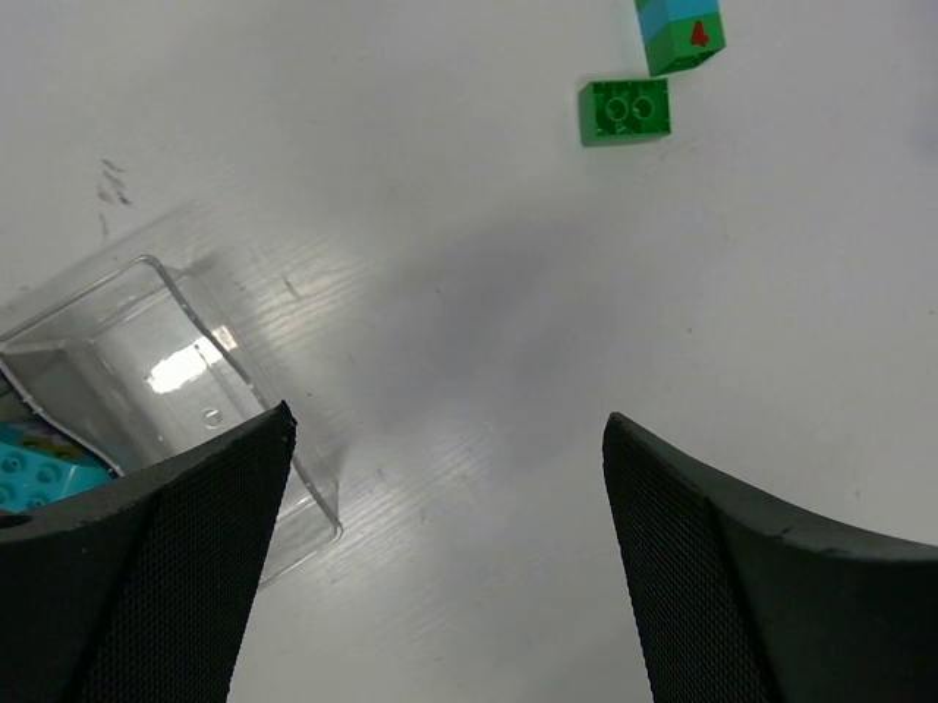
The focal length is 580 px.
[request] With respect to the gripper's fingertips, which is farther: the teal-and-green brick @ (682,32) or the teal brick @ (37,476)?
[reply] The teal-and-green brick
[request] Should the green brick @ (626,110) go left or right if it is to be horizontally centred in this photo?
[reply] Left
